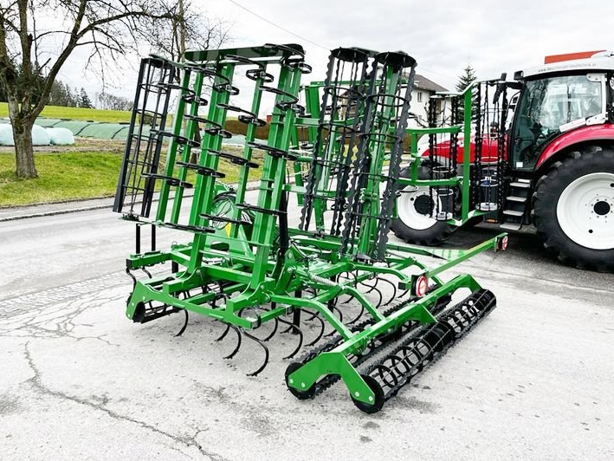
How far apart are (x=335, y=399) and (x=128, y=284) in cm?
331

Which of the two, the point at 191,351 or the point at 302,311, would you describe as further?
the point at 302,311

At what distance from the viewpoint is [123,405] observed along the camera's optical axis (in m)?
3.16

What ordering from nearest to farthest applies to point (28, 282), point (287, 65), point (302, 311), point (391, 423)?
1. point (391, 423)
2. point (287, 65)
3. point (302, 311)
4. point (28, 282)

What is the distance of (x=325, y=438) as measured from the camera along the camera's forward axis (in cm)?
285

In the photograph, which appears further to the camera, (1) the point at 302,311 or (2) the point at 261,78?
(1) the point at 302,311

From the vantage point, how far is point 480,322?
15.2ft

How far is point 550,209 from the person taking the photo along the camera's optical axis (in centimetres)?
667

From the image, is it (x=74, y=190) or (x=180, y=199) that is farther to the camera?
(x=74, y=190)

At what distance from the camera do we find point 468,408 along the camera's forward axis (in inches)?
125

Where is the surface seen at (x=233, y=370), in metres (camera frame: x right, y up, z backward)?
(-0.50, -0.96, -3.67)

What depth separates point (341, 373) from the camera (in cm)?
305

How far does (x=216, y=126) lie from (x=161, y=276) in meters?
1.32

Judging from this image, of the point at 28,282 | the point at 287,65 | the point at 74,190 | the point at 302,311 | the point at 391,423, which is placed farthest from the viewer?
the point at 74,190

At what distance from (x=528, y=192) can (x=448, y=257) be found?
299cm

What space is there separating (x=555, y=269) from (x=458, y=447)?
4715 millimetres

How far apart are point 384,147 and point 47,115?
40486mm

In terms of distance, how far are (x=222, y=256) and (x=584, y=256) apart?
472 cm

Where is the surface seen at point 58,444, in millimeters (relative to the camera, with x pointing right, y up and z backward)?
(-1277, -1101, -2757)

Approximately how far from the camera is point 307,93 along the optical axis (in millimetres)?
6011

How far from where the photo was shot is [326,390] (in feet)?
11.2

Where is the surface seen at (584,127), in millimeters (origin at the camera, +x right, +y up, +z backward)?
(3646, 1346, -6974)

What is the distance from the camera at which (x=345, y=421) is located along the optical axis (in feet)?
9.93
